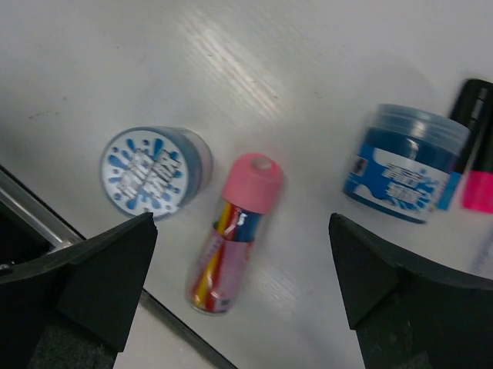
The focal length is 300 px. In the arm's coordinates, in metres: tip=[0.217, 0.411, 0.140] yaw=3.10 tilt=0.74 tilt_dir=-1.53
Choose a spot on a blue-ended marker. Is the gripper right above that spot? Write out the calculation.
Blue-ended marker: at (471, 109)
Going straight down, the gripper lands at: (254, 194)
Error right in the image ≈ 0.166 m
Error up in the image ≈ 0.064 m
Image right, in the arm's axes = (cos(yaw), sin(yaw)) = (cos(3.10), sin(3.10)) = (-0.999, 0.042)
Image up, in the arm's axes = (-sin(yaw), cos(yaw)) = (-0.042, -0.999)
Move = error right * image right + error up * image up = 0.166 * (-0.999, 0.042) + 0.064 * (-0.042, -0.999) = (-0.169, -0.057) m
Target = tip + move = (0.217, 0.411) + (-0.169, -0.057) = (0.048, 0.354) m
Distance to move = sqrt((-0.169)^2 + (-0.057)^2) = 0.178 m
Lined up (within 0.02 m)? 0.178 >= 0.02, so no
